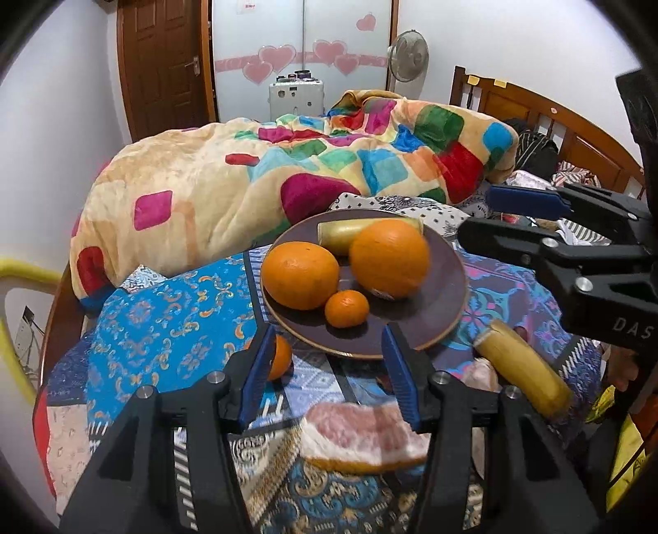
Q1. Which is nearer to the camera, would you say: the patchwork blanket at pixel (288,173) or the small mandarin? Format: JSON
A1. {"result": "small mandarin"}

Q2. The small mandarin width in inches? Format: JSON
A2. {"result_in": 1.3}

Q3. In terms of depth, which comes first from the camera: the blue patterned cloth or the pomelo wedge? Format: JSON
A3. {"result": "pomelo wedge"}

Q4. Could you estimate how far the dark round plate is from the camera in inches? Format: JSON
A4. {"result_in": 7.8}

